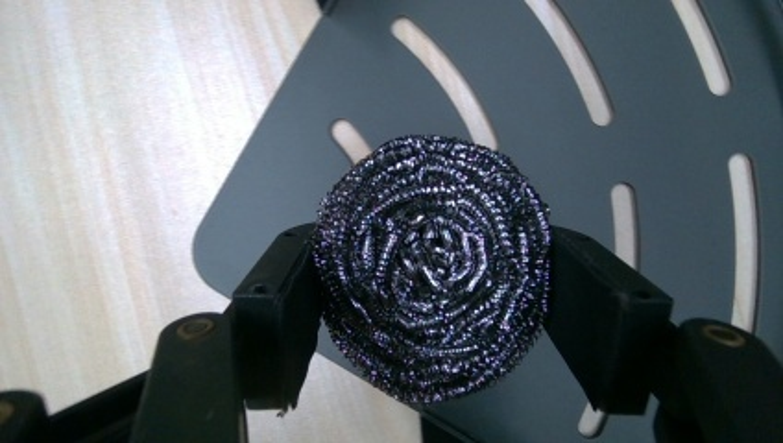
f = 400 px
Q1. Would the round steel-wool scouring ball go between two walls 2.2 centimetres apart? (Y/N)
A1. N.

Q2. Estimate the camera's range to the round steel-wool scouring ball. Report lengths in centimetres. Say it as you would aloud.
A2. Seven centimetres.

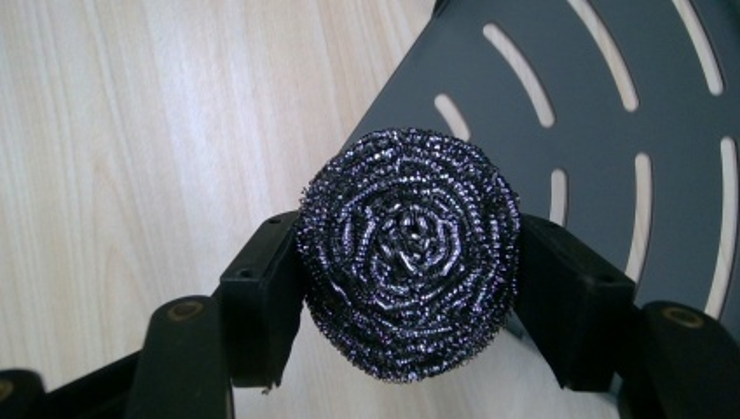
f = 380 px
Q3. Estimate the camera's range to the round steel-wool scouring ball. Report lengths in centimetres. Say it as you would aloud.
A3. Eight centimetres.

